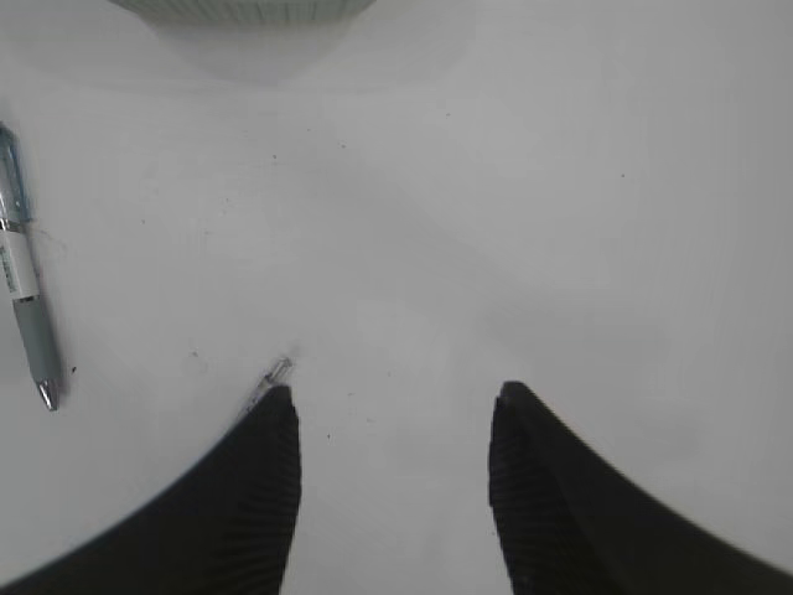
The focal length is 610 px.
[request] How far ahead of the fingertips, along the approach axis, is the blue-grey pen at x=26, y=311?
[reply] Approximately 16 centimeters.
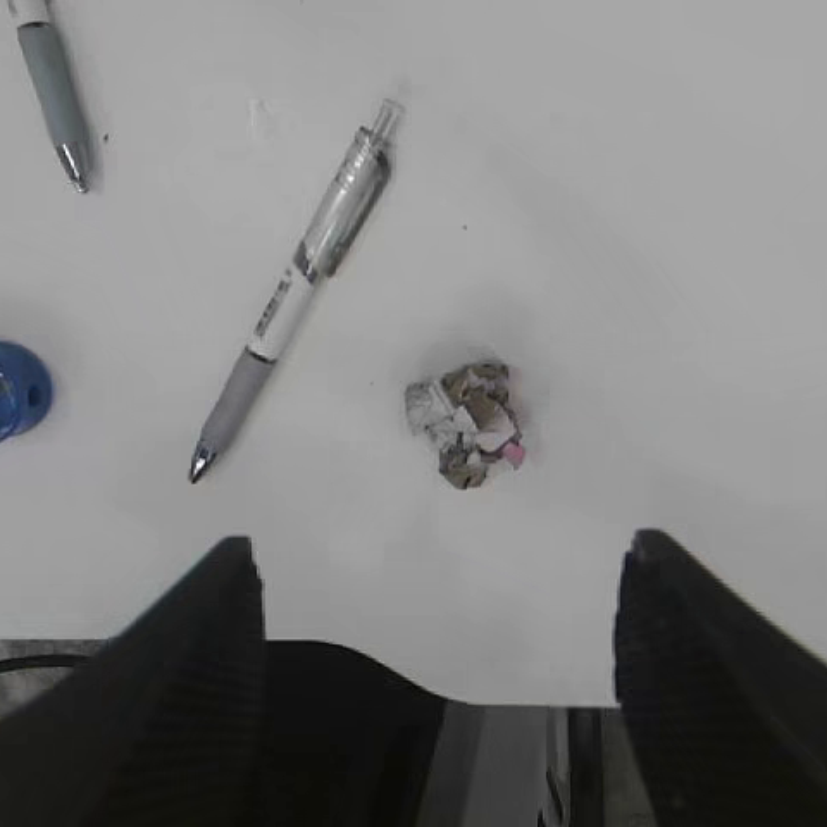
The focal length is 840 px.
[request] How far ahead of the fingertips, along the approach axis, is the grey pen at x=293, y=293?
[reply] Approximately 17 centimeters.
